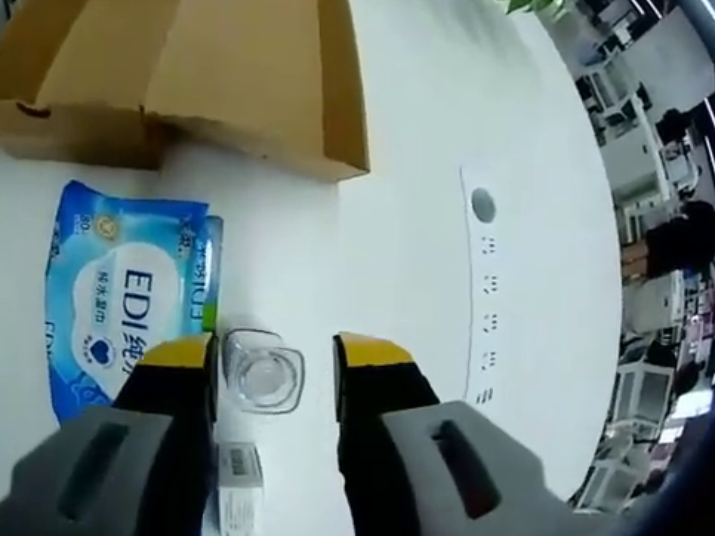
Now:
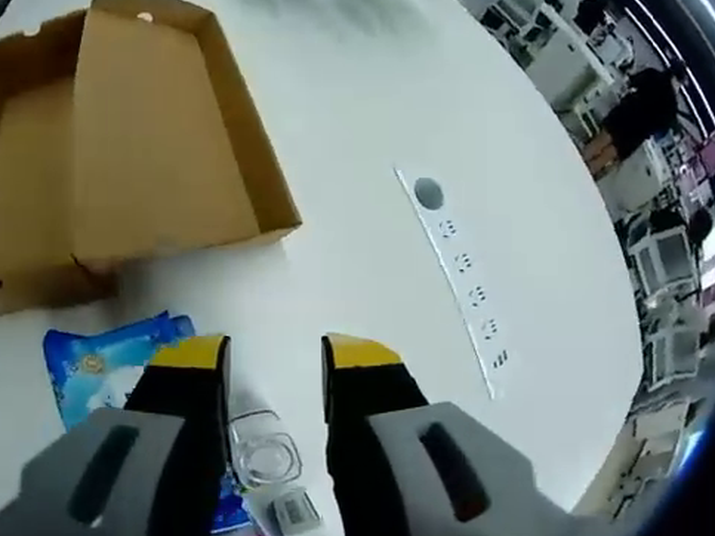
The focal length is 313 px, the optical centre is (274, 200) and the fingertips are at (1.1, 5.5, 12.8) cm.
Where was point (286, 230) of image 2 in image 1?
[349, 170]
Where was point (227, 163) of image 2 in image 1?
[313, 86]
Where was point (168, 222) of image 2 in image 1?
[241, 112]
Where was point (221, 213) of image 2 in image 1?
[293, 124]
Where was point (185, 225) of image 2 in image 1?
[257, 122]
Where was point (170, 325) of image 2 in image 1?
[203, 218]
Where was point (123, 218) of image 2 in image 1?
[202, 90]
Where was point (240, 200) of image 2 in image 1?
[314, 121]
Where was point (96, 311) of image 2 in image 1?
[130, 178]
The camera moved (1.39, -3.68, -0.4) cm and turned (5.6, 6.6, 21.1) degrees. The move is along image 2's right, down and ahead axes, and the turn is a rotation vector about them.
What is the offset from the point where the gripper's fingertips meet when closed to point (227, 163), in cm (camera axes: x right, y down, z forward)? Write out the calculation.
Match in image 1: (313, 86)
Lens distortion: too large to triangulate
Estimated depth ≈ 27.9 cm
Right of the camera = (x − centre x) × depth ÷ focal length = (227 − 274) × 27.9 ÷ 313 = -4.2 cm
Down from the camera = (y − centre y) × depth ÷ focal length = (163 − 200) × 27.9 ÷ 313 = -3.3 cm
Offset = (right, down, depth) − fingertips = (-4.2, -3.3, 27.9) − (1.1, 5.5, 12.8) = (-5.3, -8.8, 15.1) cm
Between the fingers? no
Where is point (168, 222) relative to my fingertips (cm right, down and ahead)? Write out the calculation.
Match in image 1: (241, 112)
Lens distortion: small
With the camera's turn undone = (241, 112) rotated by (-5.6, -6.6, -21.1) degrees = (181, 166)
Parallax in y = 166 − 222 = -56 px
Pixels from centre = 166 − 200 = -34 px
Depth = (focal length × move down − pixels from centre × move ahead) ÷ parallax = (313 × (-3.68) − (-34) × (-0.4)) ÷ (-56) = (-1151.84 − 13.6) ÷ (-56) = -1165.44 ÷ (-56) = 20.8 cm
Right of the camera ≈ -7.4 cm
Down from the camera ≈ 1.6 cm
Offset = (right, down, depth) − fingertips = (-7.4, 1.6, 20.8) − (1.1, 5.5, 12.8) = (-8.5, -3.9, 8.0) cm
Between the fingers? no
